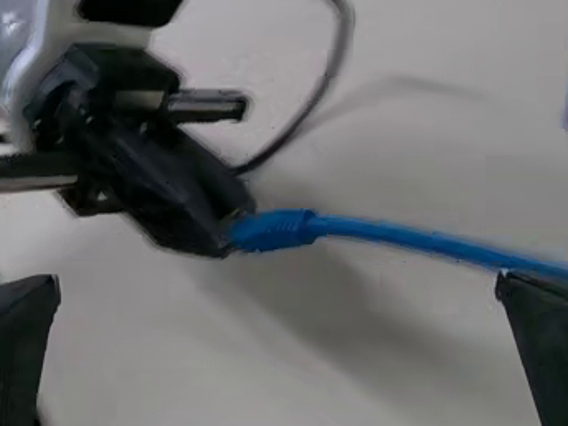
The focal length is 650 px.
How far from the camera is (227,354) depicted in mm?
287

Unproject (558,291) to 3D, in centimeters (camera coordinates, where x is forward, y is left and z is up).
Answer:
(9.0, -3.6, -1.0)

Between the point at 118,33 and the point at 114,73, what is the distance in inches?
0.71

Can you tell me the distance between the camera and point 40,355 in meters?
0.09

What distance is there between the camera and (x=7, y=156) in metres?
0.22

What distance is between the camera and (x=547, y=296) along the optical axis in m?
0.09

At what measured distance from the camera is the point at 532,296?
96mm

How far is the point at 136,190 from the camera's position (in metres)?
0.21

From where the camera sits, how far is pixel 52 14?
0.714 ft

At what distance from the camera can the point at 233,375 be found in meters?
0.28

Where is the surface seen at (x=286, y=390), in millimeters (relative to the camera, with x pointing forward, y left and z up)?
(263, -1, -72)

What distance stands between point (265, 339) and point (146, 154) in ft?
0.35

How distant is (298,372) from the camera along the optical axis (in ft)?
0.87

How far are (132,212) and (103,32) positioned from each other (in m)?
0.07

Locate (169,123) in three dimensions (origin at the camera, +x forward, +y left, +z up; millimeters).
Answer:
(240, 43, 33)
